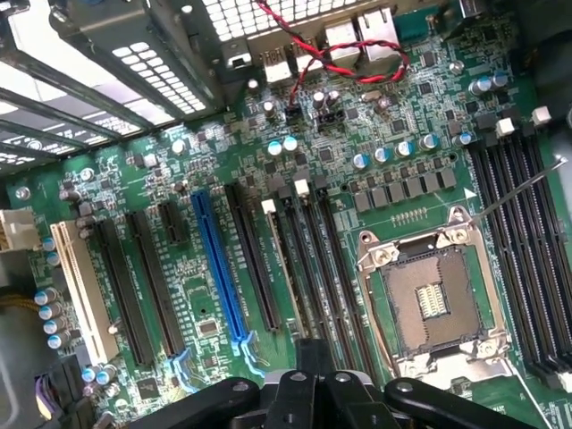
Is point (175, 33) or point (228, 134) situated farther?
point (228, 134)

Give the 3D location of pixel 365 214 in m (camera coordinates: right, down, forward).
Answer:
(0.048, -0.002, 0.210)

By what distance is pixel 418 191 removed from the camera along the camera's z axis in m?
0.20

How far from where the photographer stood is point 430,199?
20.8 cm

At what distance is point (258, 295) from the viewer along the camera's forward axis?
20.3cm

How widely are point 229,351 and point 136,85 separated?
157 millimetres

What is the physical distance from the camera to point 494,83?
197 millimetres

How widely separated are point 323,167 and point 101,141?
132mm

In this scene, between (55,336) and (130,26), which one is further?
(55,336)

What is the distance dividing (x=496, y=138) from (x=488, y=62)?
53 millimetres

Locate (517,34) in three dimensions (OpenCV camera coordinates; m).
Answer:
(0.136, -0.108, 0.204)

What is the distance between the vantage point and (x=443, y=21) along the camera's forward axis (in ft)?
0.65

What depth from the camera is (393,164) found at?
0.683 ft

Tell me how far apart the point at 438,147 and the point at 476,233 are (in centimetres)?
5.6

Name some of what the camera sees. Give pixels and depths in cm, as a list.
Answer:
- ram [289,267]: 21.1 cm

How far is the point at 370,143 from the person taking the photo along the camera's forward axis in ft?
0.68

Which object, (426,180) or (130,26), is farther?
(426,180)

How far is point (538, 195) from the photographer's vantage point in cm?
20.4
